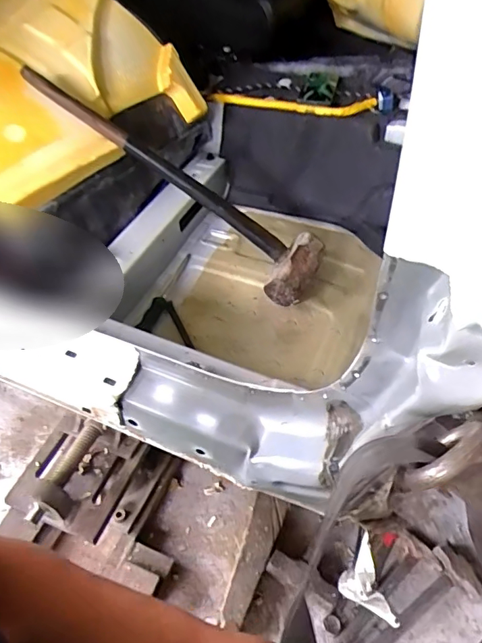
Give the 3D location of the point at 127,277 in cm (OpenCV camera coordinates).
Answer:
(-20.7, -8.0, 89.0)

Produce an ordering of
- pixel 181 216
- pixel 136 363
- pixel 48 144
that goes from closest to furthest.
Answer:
pixel 136 363 < pixel 48 144 < pixel 181 216

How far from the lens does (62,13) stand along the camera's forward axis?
98.8cm

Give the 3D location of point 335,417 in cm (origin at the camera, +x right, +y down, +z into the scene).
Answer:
(11.3, 11.4, 58.2)

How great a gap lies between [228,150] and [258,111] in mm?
113

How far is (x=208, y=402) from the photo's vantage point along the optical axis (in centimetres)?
69.1

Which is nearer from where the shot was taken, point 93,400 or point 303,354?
point 93,400

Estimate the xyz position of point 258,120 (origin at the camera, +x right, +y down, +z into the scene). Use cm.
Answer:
(3.9, -45.5, 111.0)

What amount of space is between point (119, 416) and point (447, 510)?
2.401ft

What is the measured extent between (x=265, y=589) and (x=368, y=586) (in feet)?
1.110

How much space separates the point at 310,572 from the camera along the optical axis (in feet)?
2.990

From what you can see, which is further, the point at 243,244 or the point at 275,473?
the point at 243,244

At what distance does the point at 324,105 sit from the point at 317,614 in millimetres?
999

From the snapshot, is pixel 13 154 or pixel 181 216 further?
pixel 181 216

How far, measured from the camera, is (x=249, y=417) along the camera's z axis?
2.175 ft

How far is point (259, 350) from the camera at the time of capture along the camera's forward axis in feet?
2.905

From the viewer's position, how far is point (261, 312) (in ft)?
3.090

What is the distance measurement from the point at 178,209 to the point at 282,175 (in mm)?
278

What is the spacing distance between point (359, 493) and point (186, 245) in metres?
0.668

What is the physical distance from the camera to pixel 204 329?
916 mm

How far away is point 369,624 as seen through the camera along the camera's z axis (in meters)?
0.893

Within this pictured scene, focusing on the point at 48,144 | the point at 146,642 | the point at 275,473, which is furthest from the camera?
the point at 48,144

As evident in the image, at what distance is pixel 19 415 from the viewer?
1176 mm
